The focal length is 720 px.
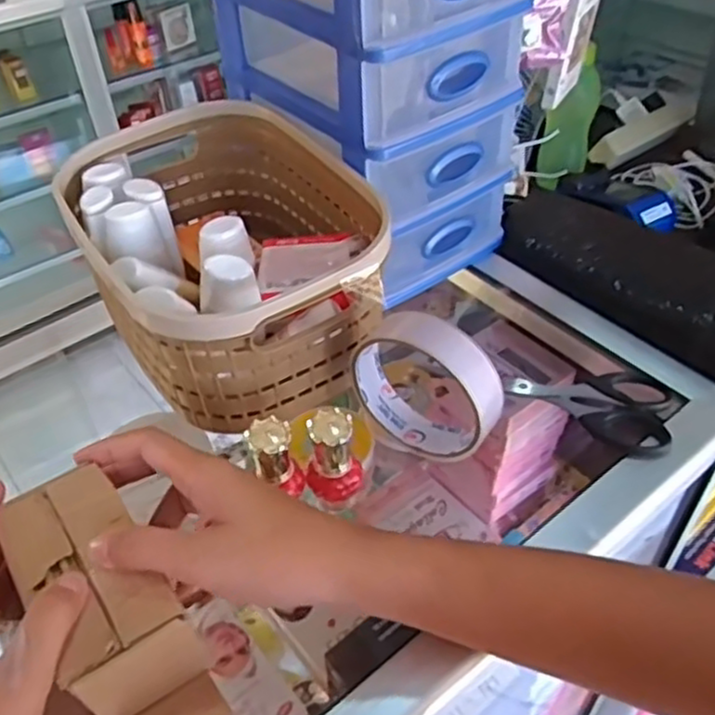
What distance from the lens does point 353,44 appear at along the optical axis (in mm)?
393

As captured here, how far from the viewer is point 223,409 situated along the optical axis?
1.343 ft

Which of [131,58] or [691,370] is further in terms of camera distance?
[131,58]

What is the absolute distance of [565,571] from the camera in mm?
313

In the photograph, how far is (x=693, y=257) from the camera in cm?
48.4

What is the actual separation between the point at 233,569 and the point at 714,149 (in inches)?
42.31

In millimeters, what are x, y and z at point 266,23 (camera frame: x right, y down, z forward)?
(-58, -215, 466)

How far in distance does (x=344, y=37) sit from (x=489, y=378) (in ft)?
0.67

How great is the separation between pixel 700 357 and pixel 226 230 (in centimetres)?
30.6

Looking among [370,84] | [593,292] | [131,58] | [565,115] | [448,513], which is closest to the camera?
[370,84]

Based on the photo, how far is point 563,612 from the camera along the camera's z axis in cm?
30.4

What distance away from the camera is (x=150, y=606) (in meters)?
0.30

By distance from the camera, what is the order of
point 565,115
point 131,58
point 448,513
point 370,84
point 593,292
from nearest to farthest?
point 370,84, point 593,292, point 448,513, point 565,115, point 131,58

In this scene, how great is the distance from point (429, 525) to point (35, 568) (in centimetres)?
35.0

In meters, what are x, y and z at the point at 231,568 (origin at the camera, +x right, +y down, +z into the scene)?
(-0.053, 0.089, 0.304)

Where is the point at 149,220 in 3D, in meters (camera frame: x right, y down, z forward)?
(-0.128, -0.084, 0.444)

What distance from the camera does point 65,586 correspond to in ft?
0.99

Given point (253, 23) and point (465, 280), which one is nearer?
point (253, 23)

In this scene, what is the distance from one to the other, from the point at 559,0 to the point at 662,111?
701mm

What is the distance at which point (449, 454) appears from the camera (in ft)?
1.32

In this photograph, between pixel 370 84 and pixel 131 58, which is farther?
pixel 131 58

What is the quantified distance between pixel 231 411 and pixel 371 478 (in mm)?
225

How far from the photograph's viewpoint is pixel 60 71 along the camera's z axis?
6.058 feet
